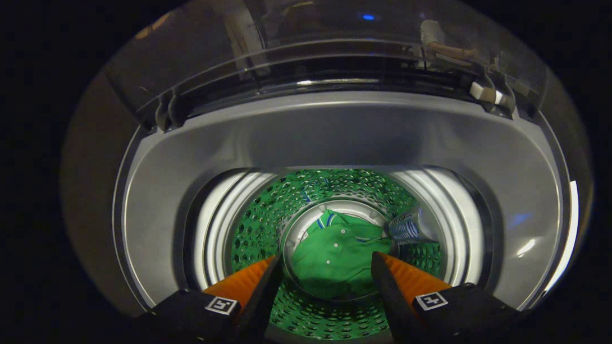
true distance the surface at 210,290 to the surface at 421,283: 13.5 cm.
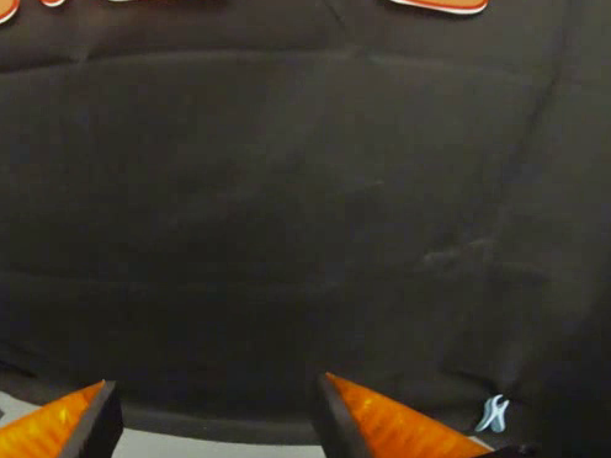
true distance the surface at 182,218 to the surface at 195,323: 25.3 cm.
